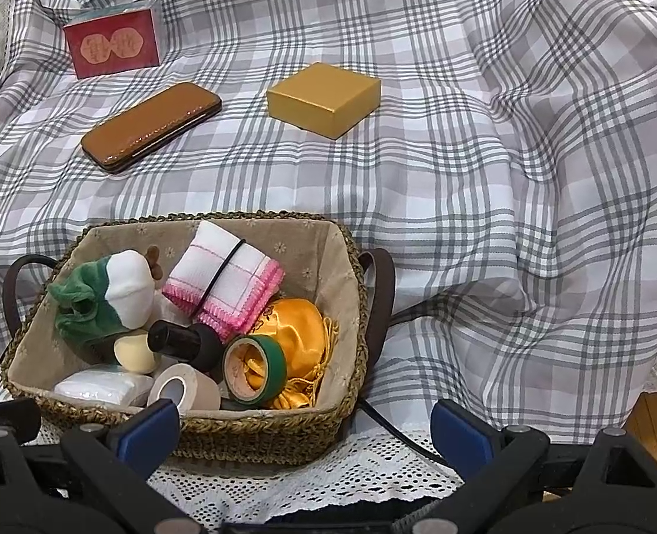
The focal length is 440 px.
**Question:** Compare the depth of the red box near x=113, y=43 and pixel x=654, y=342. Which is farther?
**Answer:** The red box near x=113, y=43.

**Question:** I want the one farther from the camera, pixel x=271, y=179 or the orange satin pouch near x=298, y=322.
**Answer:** Pixel x=271, y=179.

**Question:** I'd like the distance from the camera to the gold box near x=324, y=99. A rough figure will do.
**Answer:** 40 centimetres.

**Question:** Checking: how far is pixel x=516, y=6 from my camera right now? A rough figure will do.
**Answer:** 41 centimetres.

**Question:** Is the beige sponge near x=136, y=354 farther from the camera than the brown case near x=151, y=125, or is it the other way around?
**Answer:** The brown case.

